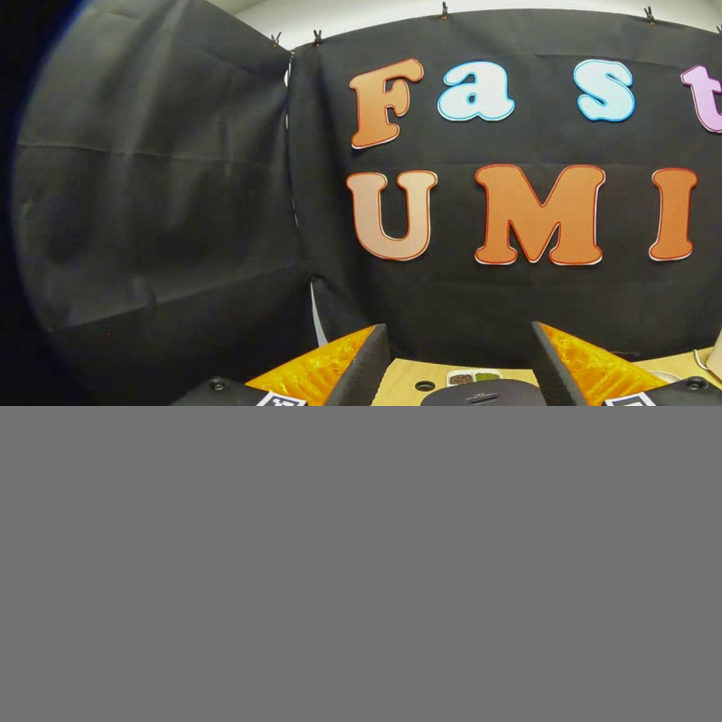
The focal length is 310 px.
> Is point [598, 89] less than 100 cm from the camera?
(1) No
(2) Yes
(2)
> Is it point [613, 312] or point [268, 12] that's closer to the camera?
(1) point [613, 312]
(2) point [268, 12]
(1)
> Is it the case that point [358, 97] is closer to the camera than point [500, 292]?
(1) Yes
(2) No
(2)
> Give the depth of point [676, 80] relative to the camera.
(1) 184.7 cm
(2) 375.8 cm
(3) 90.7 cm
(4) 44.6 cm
(4)
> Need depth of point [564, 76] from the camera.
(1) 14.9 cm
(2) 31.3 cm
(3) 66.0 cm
(3)
